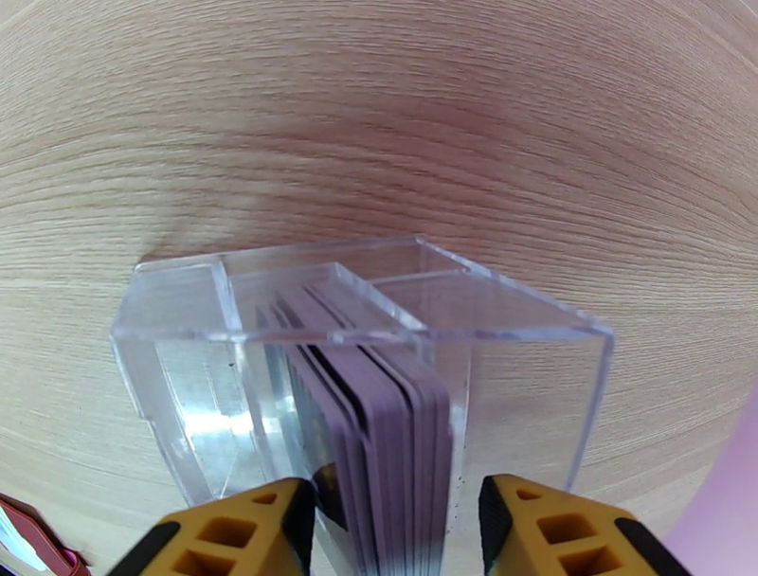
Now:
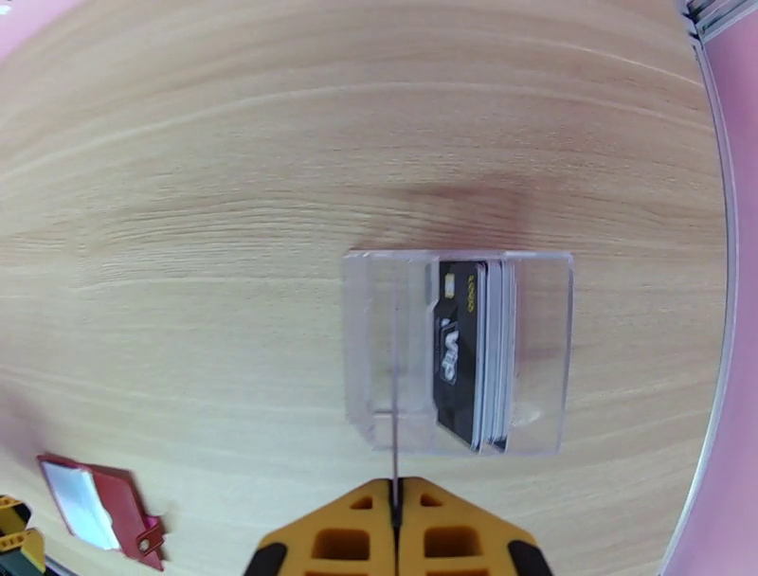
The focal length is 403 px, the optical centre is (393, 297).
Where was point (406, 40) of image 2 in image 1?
out of view
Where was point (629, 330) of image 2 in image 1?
[687, 362]
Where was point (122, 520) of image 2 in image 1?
[42, 550]
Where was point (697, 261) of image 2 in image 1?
out of view
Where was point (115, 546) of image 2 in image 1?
[45, 568]
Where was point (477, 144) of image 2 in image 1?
[538, 39]
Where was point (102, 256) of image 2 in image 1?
out of view
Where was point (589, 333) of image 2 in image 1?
[646, 369]
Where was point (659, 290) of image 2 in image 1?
[729, 310]
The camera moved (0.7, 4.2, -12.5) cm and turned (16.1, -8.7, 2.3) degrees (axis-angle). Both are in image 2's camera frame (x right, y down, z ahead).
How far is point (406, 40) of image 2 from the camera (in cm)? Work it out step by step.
In image 1: out of view, so can't triangulate
Depth by eye ≈ 22.9 cm
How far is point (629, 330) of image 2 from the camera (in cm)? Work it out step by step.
In image 1: (687, 362)
Lens distortion: too large to triangulate
Depth by eye ≈ 24.3 cm
